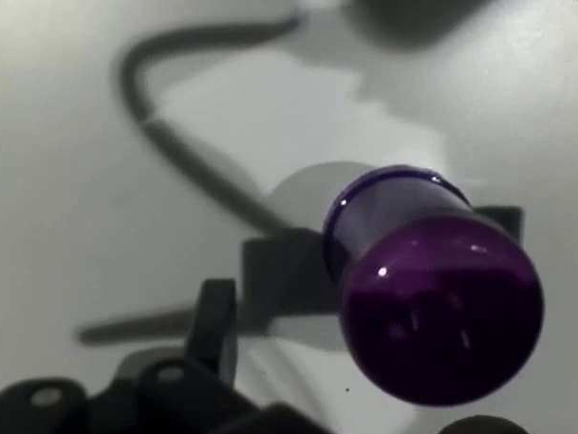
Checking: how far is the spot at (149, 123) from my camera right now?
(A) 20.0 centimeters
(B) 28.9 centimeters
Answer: (A) 20.0 centimeters
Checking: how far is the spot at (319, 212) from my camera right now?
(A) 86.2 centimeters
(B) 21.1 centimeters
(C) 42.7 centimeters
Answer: (B) 21.1 centimeters
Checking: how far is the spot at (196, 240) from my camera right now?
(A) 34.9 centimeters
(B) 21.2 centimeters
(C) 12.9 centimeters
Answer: (B) 21.2 centimeters
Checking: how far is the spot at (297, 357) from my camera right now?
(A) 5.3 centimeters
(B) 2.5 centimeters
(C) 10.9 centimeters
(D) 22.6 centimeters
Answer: (D) 22.6 centimeters
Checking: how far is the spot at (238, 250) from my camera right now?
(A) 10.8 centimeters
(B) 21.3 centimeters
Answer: (B) 21.3 centimeters
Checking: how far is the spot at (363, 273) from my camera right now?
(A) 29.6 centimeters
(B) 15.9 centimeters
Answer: (B) 15.9 centimeters
